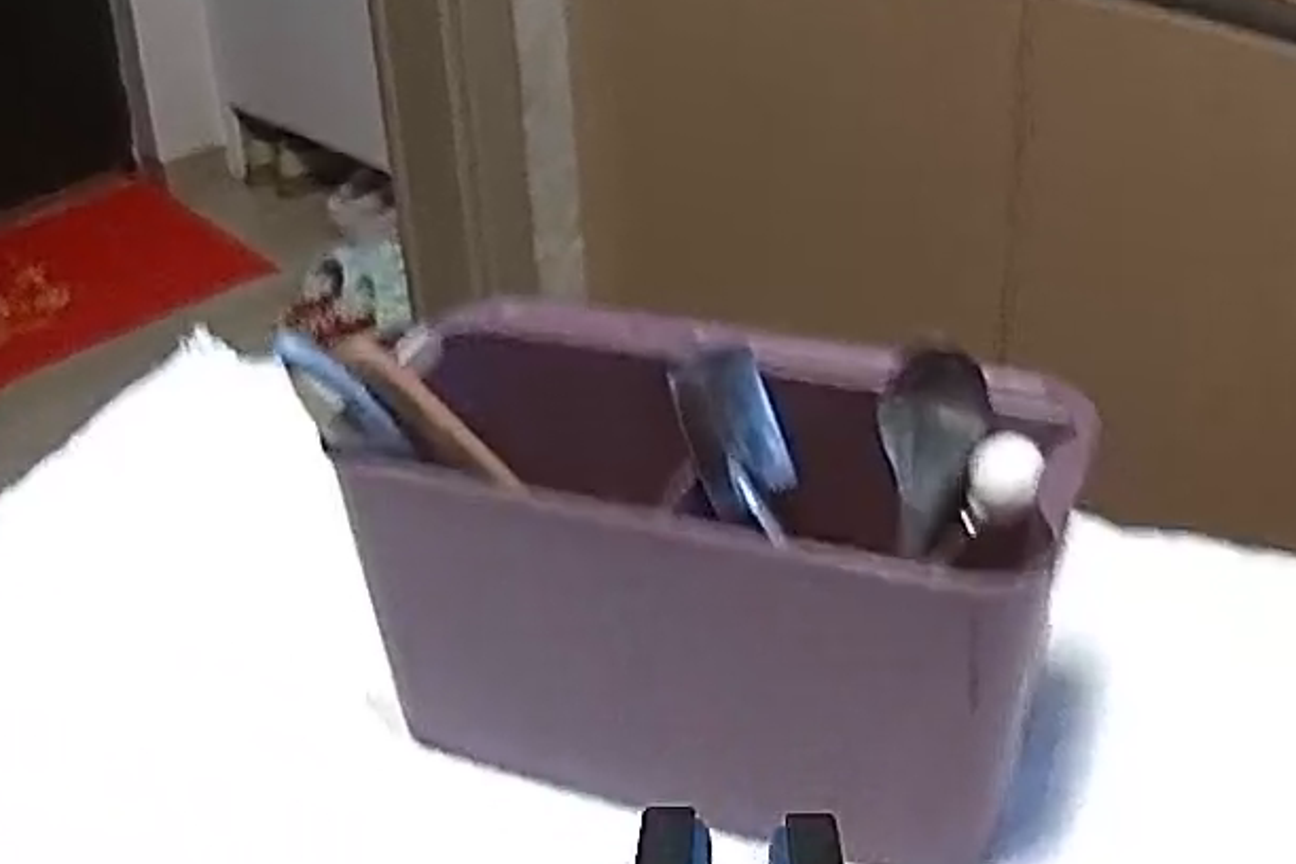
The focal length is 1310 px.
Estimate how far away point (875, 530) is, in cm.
35.9
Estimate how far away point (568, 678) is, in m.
0.333
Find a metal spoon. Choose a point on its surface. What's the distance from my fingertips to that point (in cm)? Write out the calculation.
Where the fingertips would meet: at (736, 861), depth ≈ 12.9 cm
Metal spoon: at (939, 399), depth ≈ 32.2 cm
Forward = object depth - fingertip depth = 32.2 - 12.9 = 19.3 cm
Right of the fingertips ≈ 5.2 cm
Down from the fingertips ≈ -6.2 cm
Distance = √(forward² + right² + down²) = √(19.3² + 5.2² + (-6.2)²) = 20.9 cm
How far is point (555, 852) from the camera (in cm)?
34.3
